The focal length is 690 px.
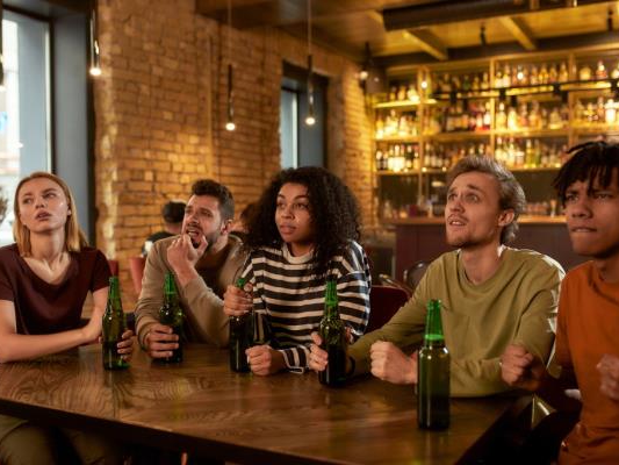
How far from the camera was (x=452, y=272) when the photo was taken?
186 cm

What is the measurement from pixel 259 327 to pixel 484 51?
6705 millimetres

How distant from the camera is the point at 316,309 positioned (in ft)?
6.80

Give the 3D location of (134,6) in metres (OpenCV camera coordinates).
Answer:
(-1.28, -1.64, 5.04)

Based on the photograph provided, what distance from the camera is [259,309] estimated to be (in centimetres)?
214

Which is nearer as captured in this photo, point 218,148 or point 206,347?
point 206,347

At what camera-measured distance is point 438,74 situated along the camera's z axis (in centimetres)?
829

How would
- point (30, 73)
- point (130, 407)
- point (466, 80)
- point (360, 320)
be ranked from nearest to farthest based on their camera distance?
point (130, 407)
point (360, 320)
point (30, 73)
point (466, 80)

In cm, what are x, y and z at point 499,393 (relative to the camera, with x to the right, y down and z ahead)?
(43, 37, 158)

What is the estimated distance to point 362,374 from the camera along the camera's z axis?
5.84 feet

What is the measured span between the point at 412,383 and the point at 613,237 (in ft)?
1.78

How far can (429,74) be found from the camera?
8198 millimetres

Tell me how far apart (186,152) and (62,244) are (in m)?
3.32

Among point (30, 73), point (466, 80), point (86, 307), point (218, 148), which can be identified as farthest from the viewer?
point (466, 80)

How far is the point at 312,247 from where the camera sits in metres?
2.15

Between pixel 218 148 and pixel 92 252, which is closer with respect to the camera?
pixel 92 252

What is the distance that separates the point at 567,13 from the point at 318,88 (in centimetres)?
269

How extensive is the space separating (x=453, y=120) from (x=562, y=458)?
265 inches

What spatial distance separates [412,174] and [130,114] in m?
4.32

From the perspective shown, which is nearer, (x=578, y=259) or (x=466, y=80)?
(x=578, y=259)

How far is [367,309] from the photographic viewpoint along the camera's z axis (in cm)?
204

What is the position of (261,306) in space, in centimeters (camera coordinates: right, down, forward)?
(-15, 23, 215)

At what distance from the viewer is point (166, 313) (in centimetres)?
209
